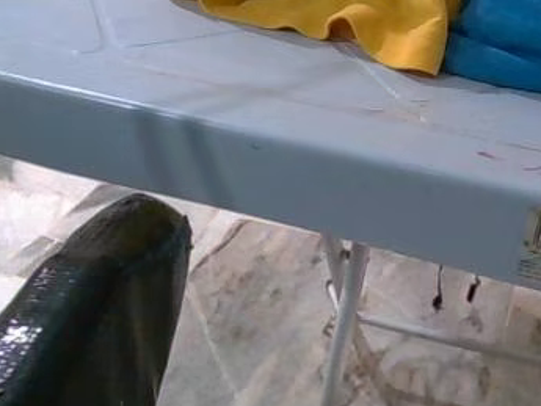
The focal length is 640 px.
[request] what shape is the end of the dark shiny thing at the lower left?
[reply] It's rounded and tapers to a blunt end.
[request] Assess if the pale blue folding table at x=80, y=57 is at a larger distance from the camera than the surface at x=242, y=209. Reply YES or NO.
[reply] YES
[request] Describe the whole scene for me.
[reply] A pale table with thin metal legs crosses the view, with yellow and blue fabric on top near the upper edge. Below it is a floor with a beige, marble-like pattern. A dark, glossy, rounded object pokes in at the lower left.
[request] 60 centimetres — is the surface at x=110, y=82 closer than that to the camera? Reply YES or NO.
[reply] YES
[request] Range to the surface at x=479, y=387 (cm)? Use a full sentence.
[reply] From the viewpoint of this photo, the surface at x=479, y=387 is 105.6 centimetres away.
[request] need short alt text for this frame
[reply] Yellow and blue cloth on a pale table, with a dark glossy object at lower left and a marble-look floor below.
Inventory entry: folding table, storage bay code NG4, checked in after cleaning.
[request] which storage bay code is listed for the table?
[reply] The listed storage bay code is NG4.
